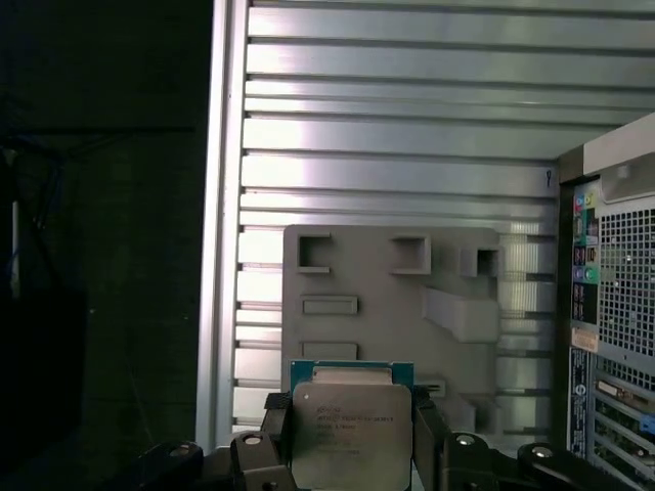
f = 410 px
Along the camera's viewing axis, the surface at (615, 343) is 338 millimeters out.
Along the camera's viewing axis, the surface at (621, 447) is 353 millimeters out.
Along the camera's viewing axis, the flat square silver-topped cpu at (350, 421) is 144 millimeters out.
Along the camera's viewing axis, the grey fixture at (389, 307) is 411 millimeters out.
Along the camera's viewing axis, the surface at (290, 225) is 418 millimeters out.
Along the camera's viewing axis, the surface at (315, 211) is 423 millimeters out.
